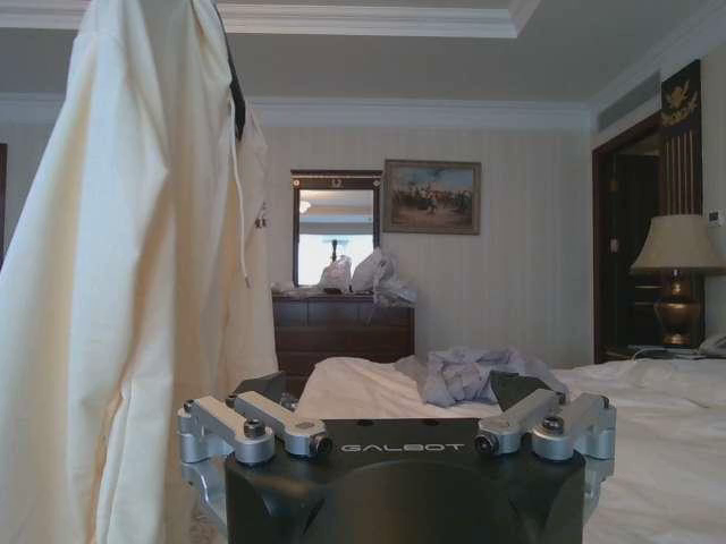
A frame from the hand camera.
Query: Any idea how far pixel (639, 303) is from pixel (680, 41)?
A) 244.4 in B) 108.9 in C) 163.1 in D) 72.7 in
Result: D) 72.7 in
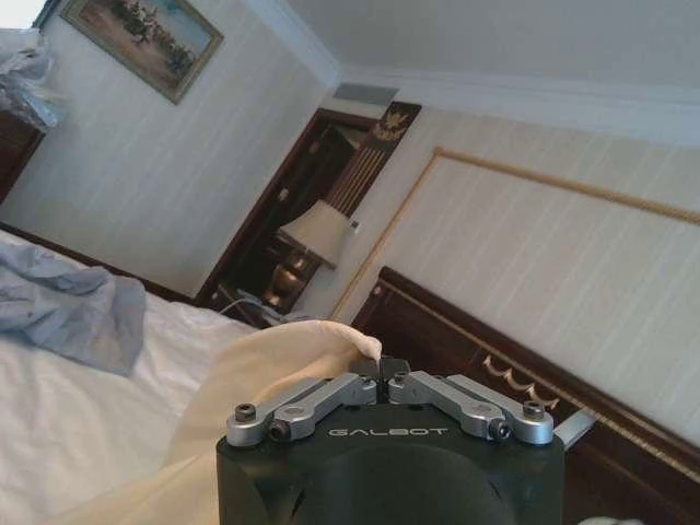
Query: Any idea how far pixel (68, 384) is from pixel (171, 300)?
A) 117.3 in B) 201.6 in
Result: A) 117.3 in
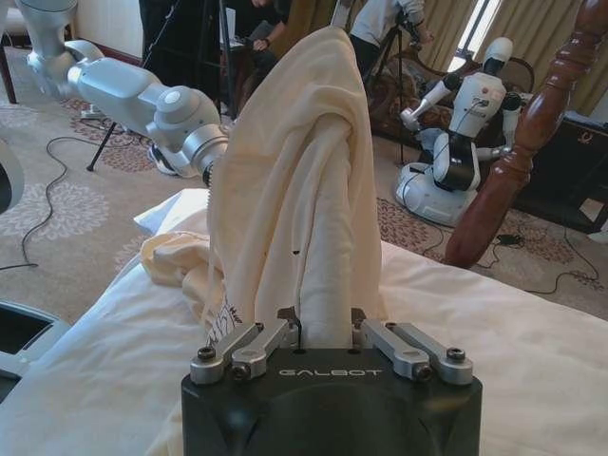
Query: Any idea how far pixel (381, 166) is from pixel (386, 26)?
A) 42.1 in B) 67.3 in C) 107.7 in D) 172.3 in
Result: A) 42.1 in
